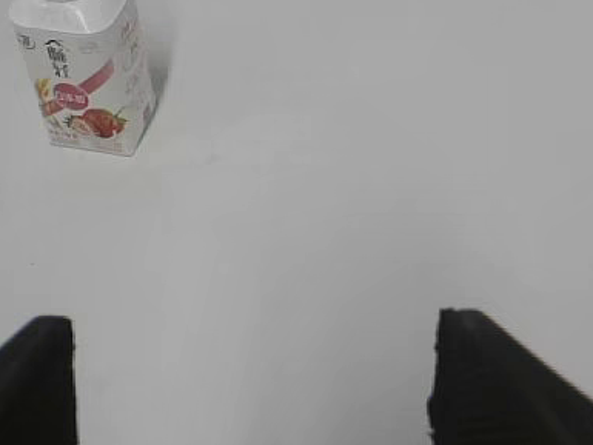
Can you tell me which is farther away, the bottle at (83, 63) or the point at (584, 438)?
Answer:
bottle at (83, 63)
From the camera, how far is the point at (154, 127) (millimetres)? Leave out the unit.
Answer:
472
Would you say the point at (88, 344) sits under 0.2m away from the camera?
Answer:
no
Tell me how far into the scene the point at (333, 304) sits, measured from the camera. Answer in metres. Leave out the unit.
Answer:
0.399
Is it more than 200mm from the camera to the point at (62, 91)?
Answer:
yes
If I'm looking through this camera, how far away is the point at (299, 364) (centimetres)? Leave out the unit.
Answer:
37.9
